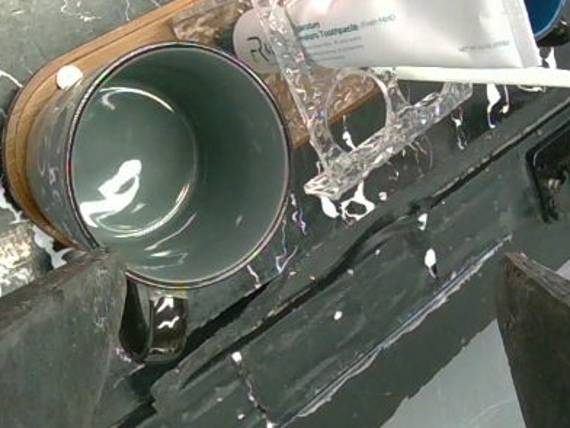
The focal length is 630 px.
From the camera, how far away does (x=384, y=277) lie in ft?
1.467

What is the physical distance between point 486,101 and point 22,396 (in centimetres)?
44.5

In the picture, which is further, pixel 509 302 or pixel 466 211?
pixel 466 211

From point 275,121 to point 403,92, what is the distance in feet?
0.270

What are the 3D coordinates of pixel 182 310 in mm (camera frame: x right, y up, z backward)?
(-39, -37, -247)

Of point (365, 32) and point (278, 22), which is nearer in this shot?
point (365, 32)

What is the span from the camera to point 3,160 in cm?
28.0

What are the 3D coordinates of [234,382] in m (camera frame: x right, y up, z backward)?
(-0.030, -0.102, -0.390)

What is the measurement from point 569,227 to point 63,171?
0.484 meters

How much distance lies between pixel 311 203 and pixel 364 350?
116mm

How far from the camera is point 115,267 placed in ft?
0.487

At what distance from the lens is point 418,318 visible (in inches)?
18.32

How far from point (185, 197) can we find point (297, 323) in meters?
0.138

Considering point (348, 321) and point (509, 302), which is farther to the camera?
point (348, 321)

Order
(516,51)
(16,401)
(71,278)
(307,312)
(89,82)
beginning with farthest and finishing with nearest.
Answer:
(307,312) → (89,82) → (516,51) → (71,278) → (16,401)

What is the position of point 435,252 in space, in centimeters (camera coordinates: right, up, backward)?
(11.4, -2.9, -47.2)

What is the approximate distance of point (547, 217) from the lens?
53.9cm

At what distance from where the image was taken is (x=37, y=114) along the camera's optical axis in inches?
11.12

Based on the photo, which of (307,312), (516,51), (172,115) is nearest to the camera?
(516,51)

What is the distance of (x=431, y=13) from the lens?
0.686 ft

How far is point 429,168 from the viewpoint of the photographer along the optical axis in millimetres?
459

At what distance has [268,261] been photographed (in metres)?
0.390

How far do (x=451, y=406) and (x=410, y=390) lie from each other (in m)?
0.052
